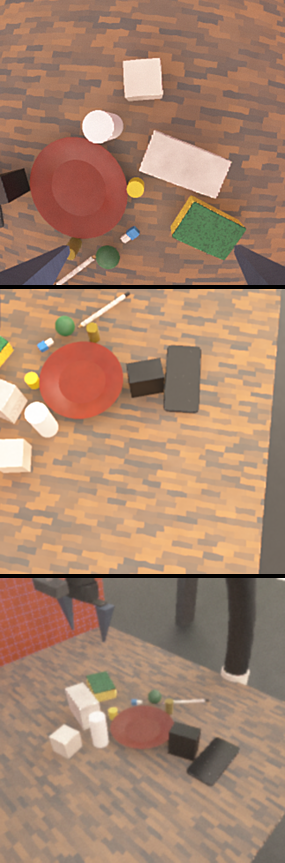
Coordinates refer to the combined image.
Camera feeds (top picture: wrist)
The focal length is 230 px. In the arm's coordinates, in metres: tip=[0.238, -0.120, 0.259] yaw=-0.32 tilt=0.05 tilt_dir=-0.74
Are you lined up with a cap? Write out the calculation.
Cap: pixel (135, 187)
Going straight down, the gripper lands at: (151, 168)
Gap right in the picture ≈ -0.027 m
Gap up in the picture ≈ -0.025 m
Picture right, in the arm's axes = (cos(yaw), sin(yaw)) = (cos(-0.32), sin(-0.32)) = (0.949, -0.315)
Picture up, in the arm's axes = (-sin(yaw), cos(yaw)) = (0.315, 0.949)
Move = gap right · picture right + gap up · picture up = -0.027 · (0.949, -0.315) + (-0.025) · (0.315, 0.949) = (-0.033, -0.015) m
New position = tip + move = (0.238, -0.120) + (-0.033, -0.015) = (0.205, -0.135) m
Length of the move = √((-0.033)² + (-0.015)²) = 0.036 m
Lined up (within 0.02 m)? 0.036 ≥ 0.02, so no
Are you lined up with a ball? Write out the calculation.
Ball: pixel (108, 257)
Going straight down, the gripper lands at: (151, 168)
Gap right in the picture ≈ -0.079 m
Gap up in the picture ≈ -0.143 m
Picture right, in the arm's axes = (cos(yaw), sin(yaw)) = (cos(-0.32), sin(-0.32)) = (0.949, -0.315)
Picture up, in the arm's axes = (-sin(yaw), cos(yaw)) = (0.315, 0.949)
Move = gap right · picture right + gap up · picture up = -0.079 · (0.949, -0.315) + (-0.143) · (0.315, 0.949) = (-0.120, -0.111) m
New position = tip + move = (0.238, -0.120) + (-0.120, -0.111) = (0.118, -0.231) m
Length of the move = √((-0.120)² + (-0.111)²) = 0.163 m
Lined up (within 0.02 m)? 0.163 ≥ 0.02, so no
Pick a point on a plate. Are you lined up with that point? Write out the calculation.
Plate: pixel (79, 187)
Going straight down, the gripper lands at: (151, 168)
Gap right in the picture ≈ -0.126 m
Gap up in the picture ≈ -0.031 m
Picture right, in the arm's axes = (cos(yaw), sin(yaw)) = (cos(-0.32), sin(-0.32)) = (0.949, -0.315)
Picture up, in the arm's axes = (-sin(yaw), cos(yaw)) = (0.315, 0.949)
Move = gap right · picture right + gap up · picture up = -0.126 · (0.949, -0.315) + (-0.031) · (0.315, 0.949) = (-0.129, 0.010) m
New position = tip + move = (0.238, -0.120) + (-0.129, 0.010) = (0.109, -0.110) m
Length of the move = √((-0.129)² + 0.010²) = 0.129 m
Lined up (within 0.02 m)? 0.129 ≥ 0.02, so no
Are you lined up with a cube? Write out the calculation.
Cube: pixel (142, 79)
Going straight down, the gripper lands at: (151, 168)
Gap right in the picture ≈ -0.011 m
Gap up in the picture ≈ 0.133 m
Picture right, in the arm's axes = (cos(yaw), sin(yaw)) = (cos(-0.32), sin(-0.32)) = (0.949, -0.315)
Picture up, in the arm's axes = (-sin(yaw), cos(yaw)) = (0.315, 0.949)
Move = gap right · picture right + gap up · picture up = -0.011 · (0.949, -0.315) + 0.133 · (0.315, 0.949) = (0.031, 0.130) m
New position = tip + move = (0.238, -0.120) + (0.031, 0.130) = (0.269, 0.010) m
Length of the move = √(0.031² + 0.130²) = 0.134 m
Lined up (within 0.02 m)? 0.134 ≥ 0.02, so no
